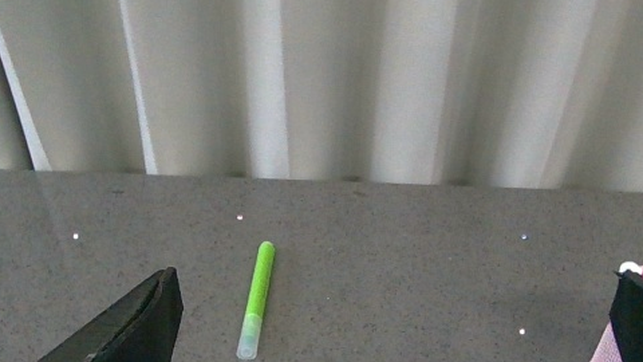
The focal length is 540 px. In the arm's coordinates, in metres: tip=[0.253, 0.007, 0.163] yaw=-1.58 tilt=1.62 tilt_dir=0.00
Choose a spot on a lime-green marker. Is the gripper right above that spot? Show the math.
Lime-green marker: pixel (249, 339)
Where the gripper would land: below the picture
Error right in the picture ≈ -0.077 m
Error up in the picture ≈ 0.246 m
Picture right, in the arm's axes = (cos(yaw), sin(yaw)) = (cos(-1.58), sin(-1.58)) = (-0.009, -1.000)
Picture up, in the arm's axes = (-sin(yaw), cos(yaw)) = (1.000, -0.009)
Move = error right × picture right + error up × picture up = -0.077 × (-0.009, -1.000) + 0.246 × (1.000, -0.009) = (0.247, 0.075) m
New position = tip + move = (0.253, 0.007) + (0.247, 0.075) = (0.500, 0.082) m
Distance to move = √(0.247² + 0.075²) = 0.258 m
Lined up (within 0.02 m)? 0.258 ≥ 0.02, so no
